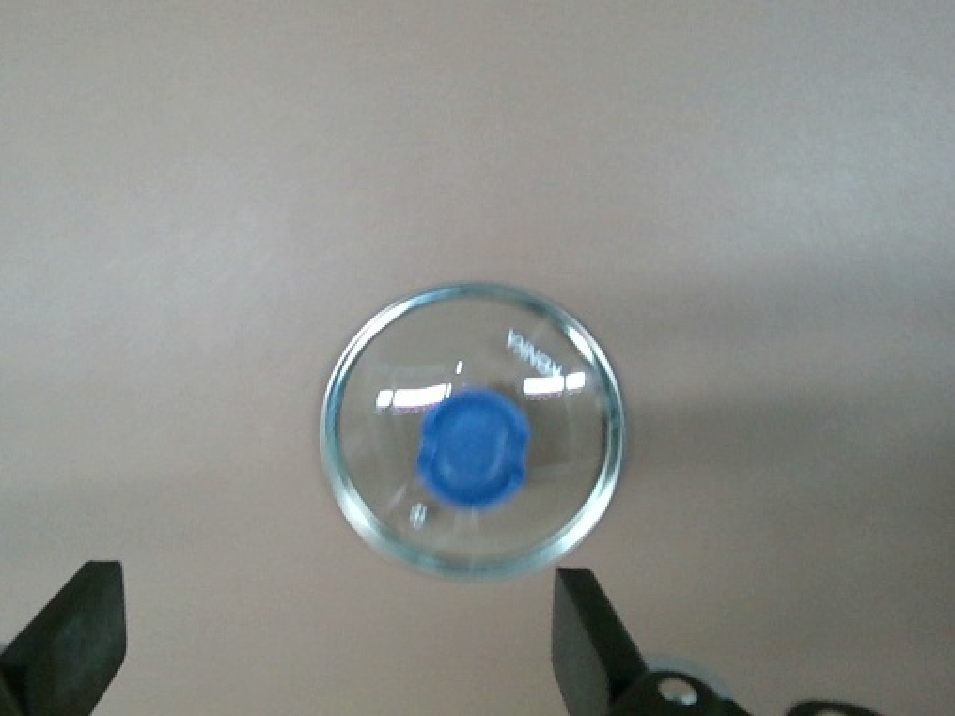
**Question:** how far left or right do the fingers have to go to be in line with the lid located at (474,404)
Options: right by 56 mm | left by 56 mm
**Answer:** right by 56 mm

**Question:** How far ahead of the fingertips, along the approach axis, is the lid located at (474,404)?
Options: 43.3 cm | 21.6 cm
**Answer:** 21.6 cm

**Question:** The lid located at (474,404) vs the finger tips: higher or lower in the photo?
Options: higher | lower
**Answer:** higher

